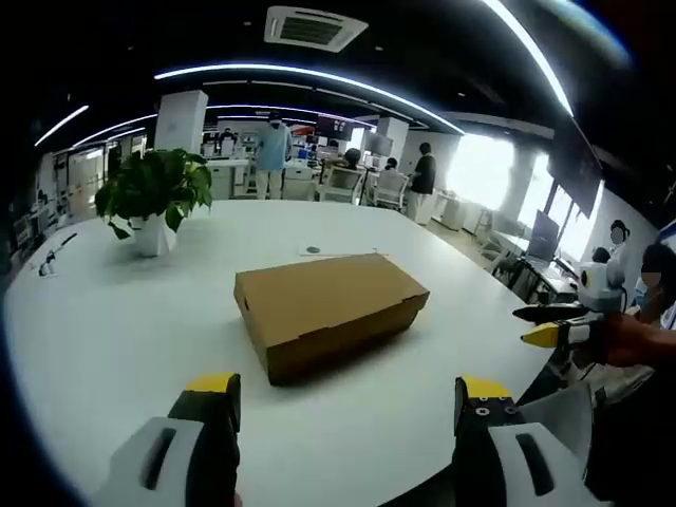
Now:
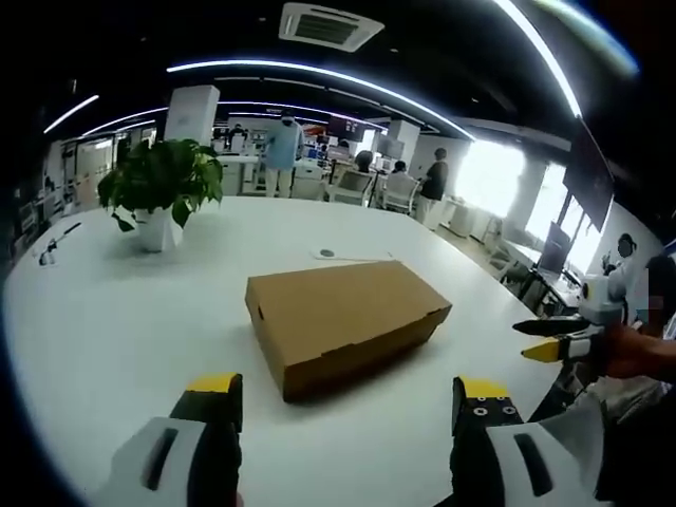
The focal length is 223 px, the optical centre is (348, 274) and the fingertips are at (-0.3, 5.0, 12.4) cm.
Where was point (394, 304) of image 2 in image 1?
[372, 292]
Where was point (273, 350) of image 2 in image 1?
[257, 336]
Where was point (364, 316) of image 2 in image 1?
[343, 303]
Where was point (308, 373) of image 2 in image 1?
[290, 355]
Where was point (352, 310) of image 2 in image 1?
[330, 297]
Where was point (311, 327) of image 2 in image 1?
[291, 313]
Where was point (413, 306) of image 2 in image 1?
[392, 294]
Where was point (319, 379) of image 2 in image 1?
[302, 361]
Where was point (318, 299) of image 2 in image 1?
[299, 289]
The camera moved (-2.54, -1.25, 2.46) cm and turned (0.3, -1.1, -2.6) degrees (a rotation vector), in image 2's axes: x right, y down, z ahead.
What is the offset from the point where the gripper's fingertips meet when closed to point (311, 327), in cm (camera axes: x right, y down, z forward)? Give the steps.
Match in image 1: (291, 313)
Lens distortion: too large to triangulate
Depth by eye ≈ 24.8 cm
Right of the camera = (x − centre x) × depth / focal length = (311 − 348) × 24.8 / 223 = -4.1 cm
Down from the camera = (y − centre y) × depth / focal length = (327 − 274) × 24.8 / 223 = 5.9 cm
From the fingertips = (right, down, depth) − fingertips = (-4.1, 5.9, 24.8) − (-0.3, 5.0, 12.4) = (-3.8, 0.9, 12.4) cm
Would the fingertips close on that exact spot? no
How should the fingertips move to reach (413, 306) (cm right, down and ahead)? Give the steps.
Match in image 1: (392, 294)
Lens distortion: too large to triangulate
Depth by eye ≈ 32.8 cm
Right of the camera ≈ 9.9 cm
Down from the camera ≈ 4.9 cm
From the fingertips = (right, down, depth) − fingertips = (9.9, 4.9, 32.8) − (-0.3, 5.0, 12.4) = (10.2, -0.1, 20.4) cm
Would the fingertips close on that exact spot? no
